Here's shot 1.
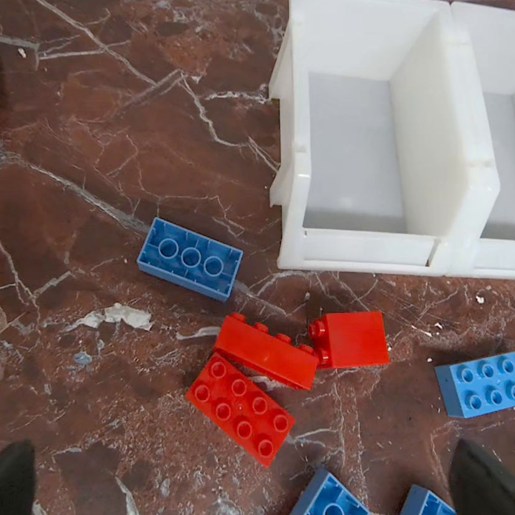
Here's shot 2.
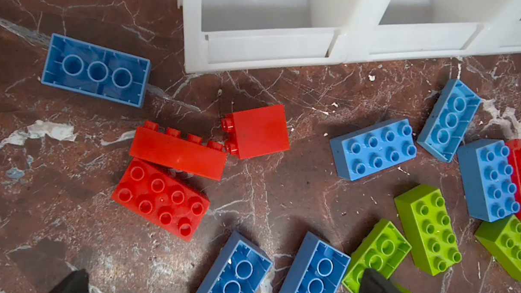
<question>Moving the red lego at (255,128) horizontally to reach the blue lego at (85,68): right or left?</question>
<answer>Left</answer>
